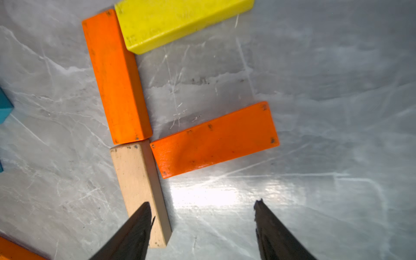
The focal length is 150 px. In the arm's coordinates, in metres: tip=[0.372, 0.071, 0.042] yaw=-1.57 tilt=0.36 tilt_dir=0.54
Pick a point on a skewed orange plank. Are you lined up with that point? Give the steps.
Skewed orange plank: pixel (213, 139)
Where the gripper would land: (211, 184)
Offset right in the image ≈ 0.004 m
Offset up in the image ≈ 0.040 m
Image right, in the arm's axes = (cos(yaw), sin(yaw)) = (cos(-1.57), sin(-1.57)) = (0.001, -1.000)
Image up, in the arm's axes = (-sin(yaw), cos(yaw)) = (1.000, 0.001)
Move = offset right × image right + offset up × image up = 0.004 × (0.001, -1.000) + 0.040 × (1.000, 0.001) = (0.040, -0.004) m
Goal = tip + move = (0.372, 0.071) + (0.040, -0.004) = (0.412, 0.067) m
Distance to move = √(0.040² + (-0.004)²) = 0.040 m
Lined up (within 0.02 m)? 0.040 ≥ 0.02, so no
